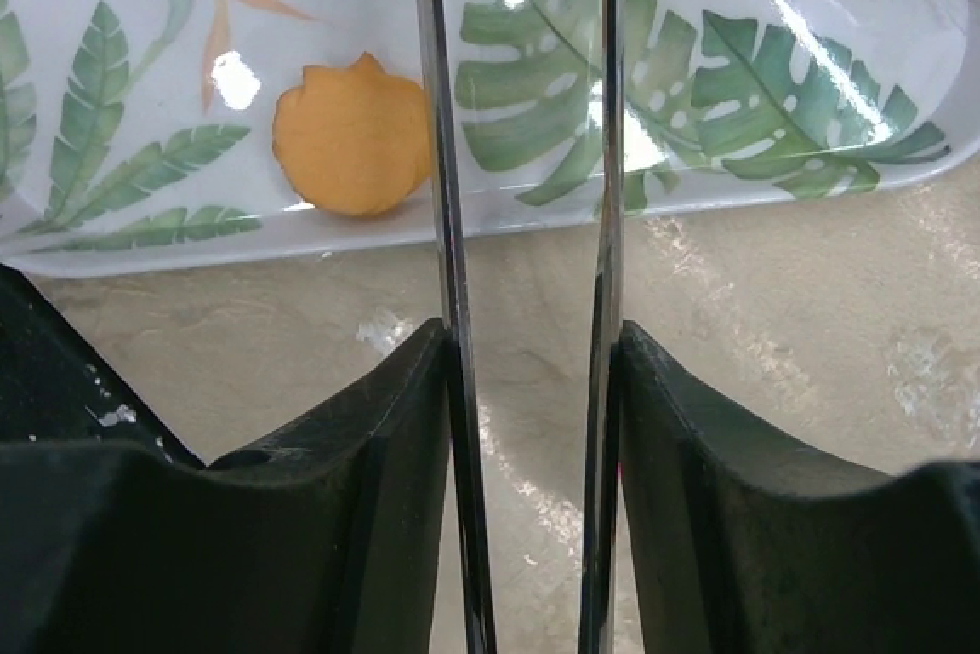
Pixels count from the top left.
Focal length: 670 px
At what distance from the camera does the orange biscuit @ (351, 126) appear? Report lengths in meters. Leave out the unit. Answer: 0.174
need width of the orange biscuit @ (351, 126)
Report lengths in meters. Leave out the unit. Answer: 0.040
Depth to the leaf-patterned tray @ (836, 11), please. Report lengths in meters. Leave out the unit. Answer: 0.186
